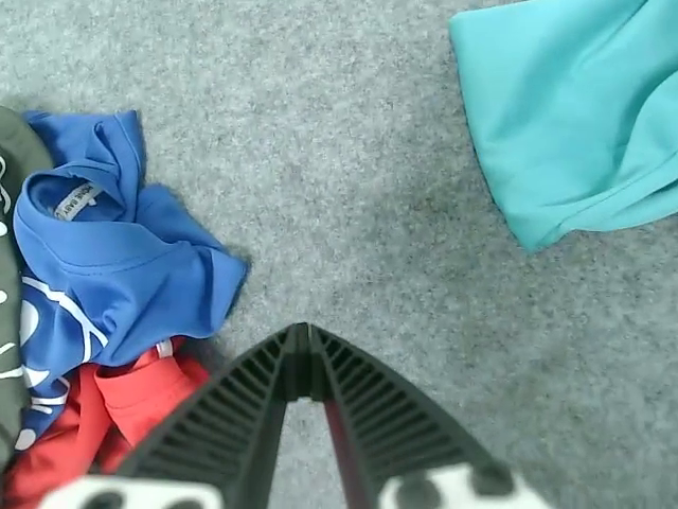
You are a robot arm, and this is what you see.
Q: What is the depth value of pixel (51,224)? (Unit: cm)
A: About 22.5 cm.
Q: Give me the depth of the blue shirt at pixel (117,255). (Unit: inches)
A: Close to 8.9 in.
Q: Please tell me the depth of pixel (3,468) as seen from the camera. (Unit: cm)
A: Looks like 21.5 cm.
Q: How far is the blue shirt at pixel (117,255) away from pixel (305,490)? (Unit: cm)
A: Roughly 15.2 cm in a straight line.
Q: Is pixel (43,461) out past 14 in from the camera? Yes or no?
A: no
